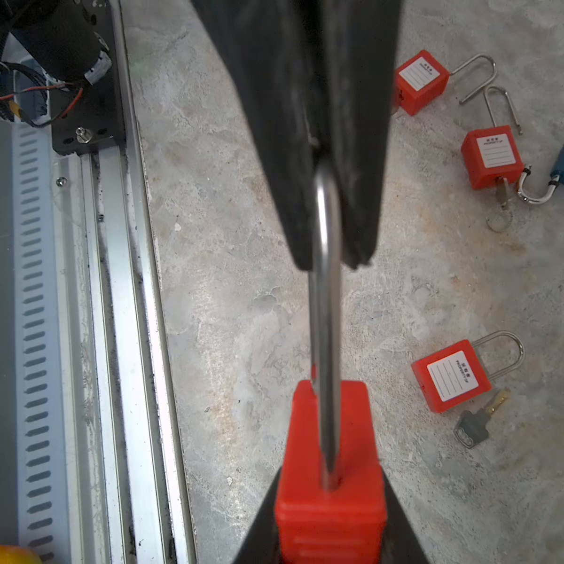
If the hand sits mid-frame, which side of it, right or left, has more room to spare because of the key at pixel (471, 431)?

left

Suppose a robot must pull the red padlock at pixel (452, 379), not push it, so it ends up further off-centre in the image. Which side of the red padlock should the gripper hold, left or right?

right

